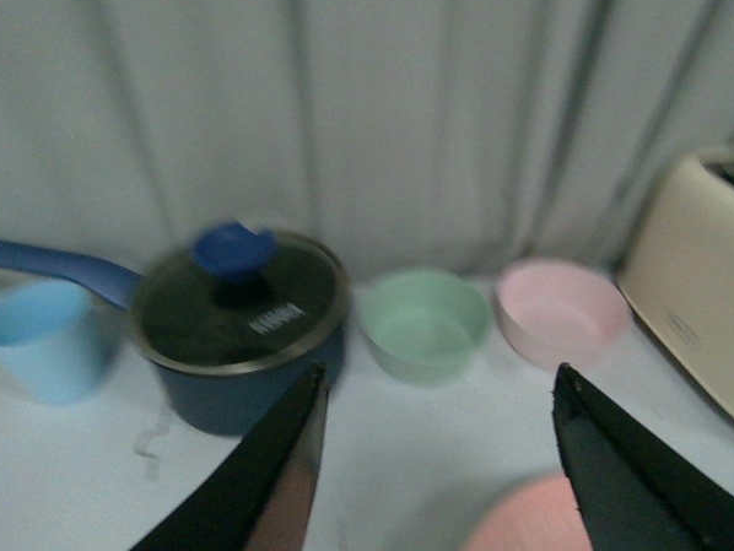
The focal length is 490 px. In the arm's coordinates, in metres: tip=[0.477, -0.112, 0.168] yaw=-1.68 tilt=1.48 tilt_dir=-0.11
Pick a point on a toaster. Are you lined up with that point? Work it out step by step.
Toaster: pixel (708, 228)
Going straight down, the gripper lands: below the picture
Error right in the picture ≈ 0.269 m
Error up in the picture ≈ 0.276 m
Picture right, in the arm's axes = (cos(yaw), sin(yaw)) = (cos(-1.68), sin(-1.68)) = (-0.109, -0.994)
Picture up, in the arm's axes = (-sin(yaw), cos(yaw)) = (0.994, -0.109)
Move = error right * picture right + error up * picture up = 0.269 * (-0.109, -0.994) + 0.276 * (0.994, -0.109) = (0.245, -0.297) m
New position = tip + move = (0.477, -0.112) + (0.245, -0.297) = (0.722, -0.409) m
Length of the move = sqrt(0.245^2 + (-0.297)^2) = 0.385 m
Lined up (within 0.02 m)? 0.385 >= 0.02, so no
